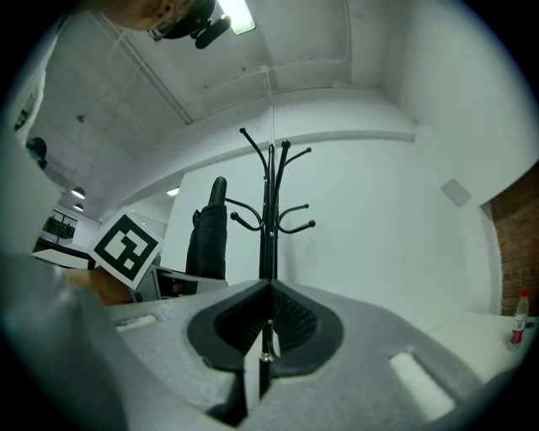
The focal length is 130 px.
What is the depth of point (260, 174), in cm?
93.7
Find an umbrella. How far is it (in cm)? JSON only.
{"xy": [209, 232], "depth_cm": 19.8}
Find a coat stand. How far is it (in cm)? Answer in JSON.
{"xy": [270, 210], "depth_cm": 39.8}
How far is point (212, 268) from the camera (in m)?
0.182
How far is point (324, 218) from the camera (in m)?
0.686
